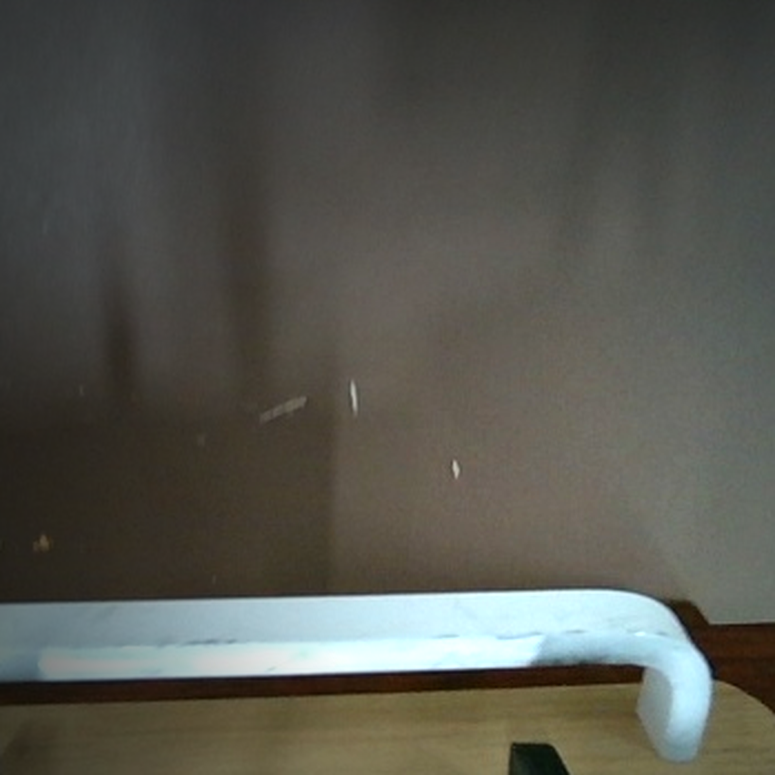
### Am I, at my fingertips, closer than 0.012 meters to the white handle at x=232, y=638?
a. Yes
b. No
b.

